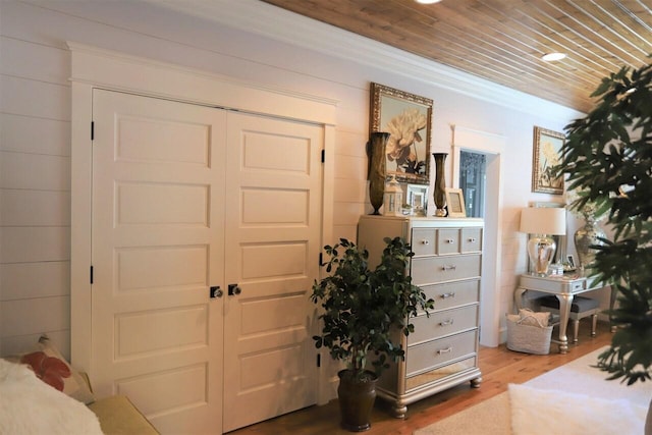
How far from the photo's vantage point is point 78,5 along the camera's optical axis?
2.14m

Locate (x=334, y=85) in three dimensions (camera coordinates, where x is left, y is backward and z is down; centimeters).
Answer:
(-6, -312, -97)

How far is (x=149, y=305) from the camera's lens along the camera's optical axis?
2.41 m

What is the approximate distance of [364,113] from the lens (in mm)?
3307

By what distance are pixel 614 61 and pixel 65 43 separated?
387 cm

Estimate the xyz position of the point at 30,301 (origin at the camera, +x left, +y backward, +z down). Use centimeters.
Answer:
(144, -207, 41)

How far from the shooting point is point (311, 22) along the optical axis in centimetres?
281

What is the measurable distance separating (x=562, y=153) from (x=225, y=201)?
200 centimetres

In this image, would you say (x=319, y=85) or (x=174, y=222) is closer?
(x=174, y=222)

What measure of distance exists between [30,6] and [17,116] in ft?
1.73

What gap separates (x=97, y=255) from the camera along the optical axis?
2230mm

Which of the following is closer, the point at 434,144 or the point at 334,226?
the point at 334,226

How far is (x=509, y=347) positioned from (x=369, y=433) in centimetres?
233

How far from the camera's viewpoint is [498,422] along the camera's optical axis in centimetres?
291

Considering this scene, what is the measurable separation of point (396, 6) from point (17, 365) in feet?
8.62

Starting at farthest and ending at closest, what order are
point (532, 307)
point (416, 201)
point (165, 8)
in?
point (532, 307), point (416, 201), point (165, 8)

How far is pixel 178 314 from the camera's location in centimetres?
252

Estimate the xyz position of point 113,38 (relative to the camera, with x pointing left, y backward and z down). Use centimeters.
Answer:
(111, -224, -94)

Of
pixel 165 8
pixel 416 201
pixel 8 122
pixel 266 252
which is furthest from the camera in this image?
pixel 416 201

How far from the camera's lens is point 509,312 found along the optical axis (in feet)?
15.4

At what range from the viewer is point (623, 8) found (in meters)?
2.56

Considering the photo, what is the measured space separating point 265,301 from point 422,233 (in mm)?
1181

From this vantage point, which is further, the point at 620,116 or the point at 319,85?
the point at 319,85
